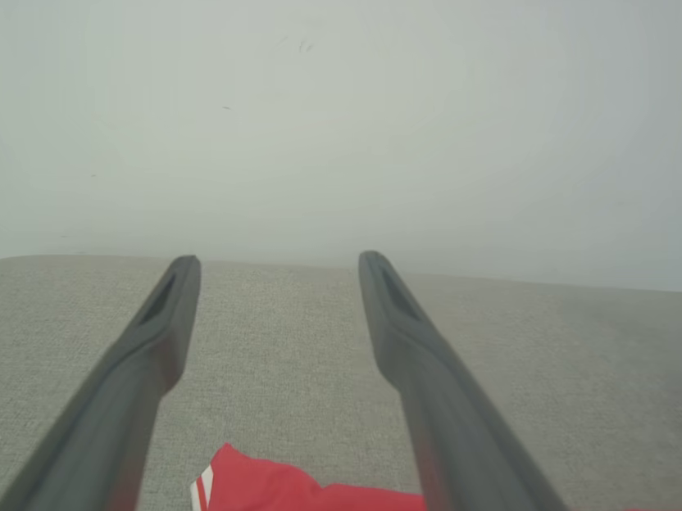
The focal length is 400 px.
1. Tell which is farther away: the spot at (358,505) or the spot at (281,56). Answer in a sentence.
Of the spot at (358,505) and the spot at (281,56), the one farther from the camera is the spot at (281,56).
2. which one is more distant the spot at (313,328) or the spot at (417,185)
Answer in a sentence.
Of the spot at (313,328) and the spot at (417,185), the one farther from the camera is the spot at (417,185).
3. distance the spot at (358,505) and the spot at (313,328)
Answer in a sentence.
The spot at (358,505) and the spot at (313,328) sit about 173 mm from each other.
